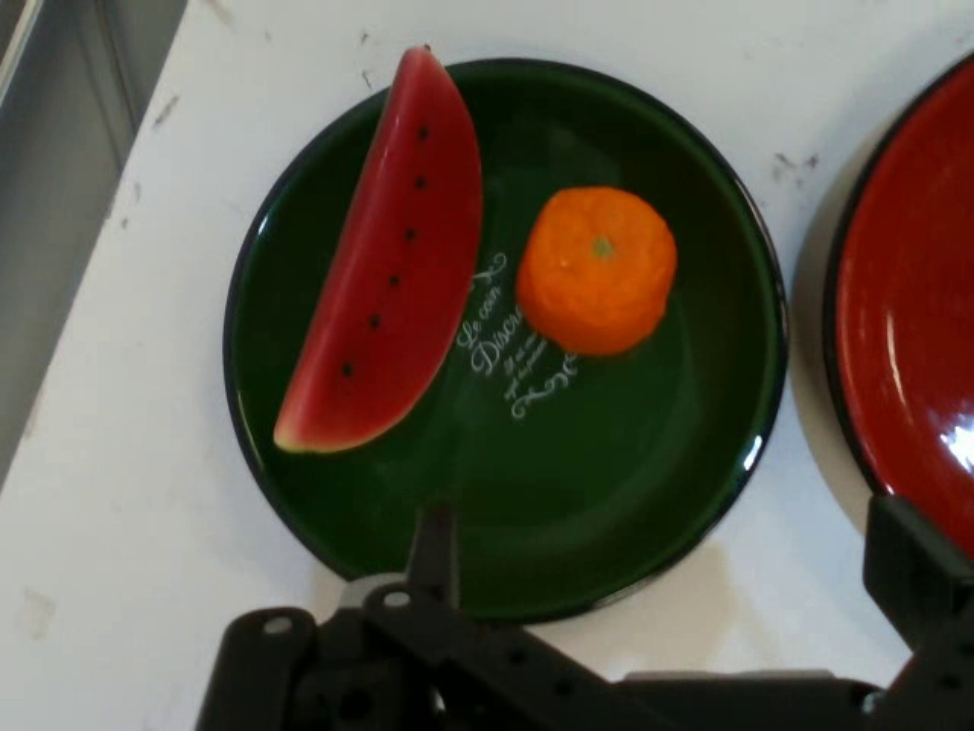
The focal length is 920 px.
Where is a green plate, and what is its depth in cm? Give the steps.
Location: (638, 456)
Edge pixels: (459, 497), (585, 69)
Size in the image = √((585 − 459)² + (497 − 69)²) = 446 px
Actual size ≈ 18.0 cm
Depth = focal length × actual size ÷ size in the image = 920 × 18.0 ÷ 446 = 37.1 cm
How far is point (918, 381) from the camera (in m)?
0.350
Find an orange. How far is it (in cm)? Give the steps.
Location: (595, 271)
Edge pixels: (572, 354), (622, 191)
Size in the image = √((622 − 572)² + (354 − 191)²) = 170 px
Actual size ≈ 6.8 cm
Depth = focal length × actual size ÷ size in the image = 920 × 6.8 ÷ 170 = 36.8 cm
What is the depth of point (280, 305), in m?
0.391
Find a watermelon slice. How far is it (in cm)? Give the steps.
Location: (390, 259)
Edge pixels: (340, 451), (461, 97)
Size in the image = √((461 − 340)² + (451 − 97)²) = 374 px
Actual size ≈ 14.0 cm
Depth = focal length × actual size ÷ size in the image = 920 × 14.0 ÷ 374 = 34.4 cm
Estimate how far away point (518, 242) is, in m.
0.393
